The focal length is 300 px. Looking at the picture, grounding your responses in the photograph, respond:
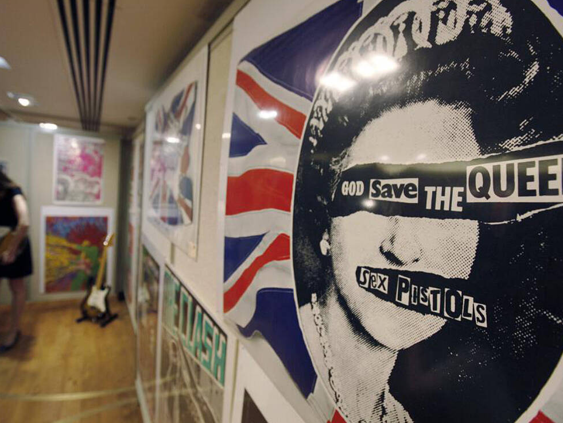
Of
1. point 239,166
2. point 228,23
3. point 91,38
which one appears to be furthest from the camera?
point 91,38

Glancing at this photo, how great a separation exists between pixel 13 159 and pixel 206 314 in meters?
4.06

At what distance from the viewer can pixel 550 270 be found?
26 cm

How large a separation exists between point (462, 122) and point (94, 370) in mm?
3352

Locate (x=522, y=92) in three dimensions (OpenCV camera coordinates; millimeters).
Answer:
(211, -105, 276)

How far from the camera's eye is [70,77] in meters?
1.94

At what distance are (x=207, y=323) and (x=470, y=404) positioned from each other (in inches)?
33.3

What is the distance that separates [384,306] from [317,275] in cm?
13

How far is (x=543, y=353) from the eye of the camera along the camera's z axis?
26cm

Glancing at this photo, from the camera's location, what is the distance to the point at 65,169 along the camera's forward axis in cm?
375

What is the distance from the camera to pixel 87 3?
3.63ft

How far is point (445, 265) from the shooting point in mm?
323

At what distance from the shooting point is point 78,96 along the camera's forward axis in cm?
239

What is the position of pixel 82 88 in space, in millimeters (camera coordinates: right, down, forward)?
(-1522, -936, 2175)

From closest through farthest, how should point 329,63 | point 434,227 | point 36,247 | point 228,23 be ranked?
point 434,227
point 329,63
point 228,23
point 36,247

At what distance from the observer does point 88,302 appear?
3.47 meters

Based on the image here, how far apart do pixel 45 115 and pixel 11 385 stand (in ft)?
8.62

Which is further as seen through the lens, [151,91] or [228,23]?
[151,91]

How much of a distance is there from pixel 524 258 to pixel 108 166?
15.2ft

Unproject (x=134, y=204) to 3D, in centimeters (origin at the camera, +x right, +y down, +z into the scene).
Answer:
(-172, -8, 337)

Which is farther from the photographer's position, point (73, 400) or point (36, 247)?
point (36, 247)

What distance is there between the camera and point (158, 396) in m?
1.70
